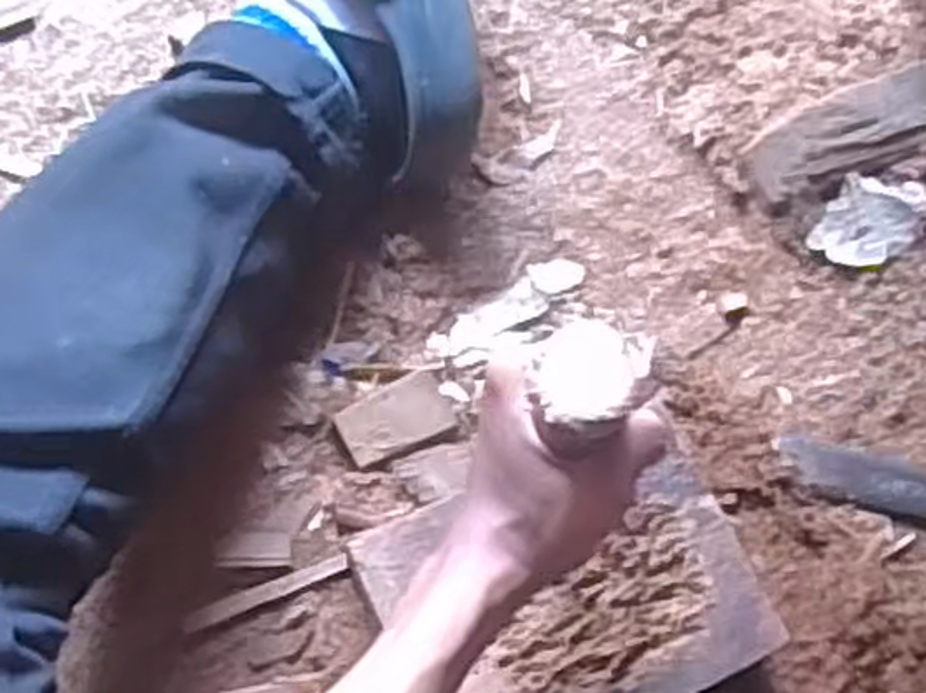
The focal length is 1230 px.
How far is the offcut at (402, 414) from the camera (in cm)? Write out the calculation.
Edges: (342, 449), (449, 397)
Physical size ≈ 6.5 cm
Size in the image = sqrt((449 - 342)^2 + (449 - 397)^2) = 119 px
Distance from the camera = focal length * physical size / size in the image = 1230 * 6.5 / 119 = 67.2 cm
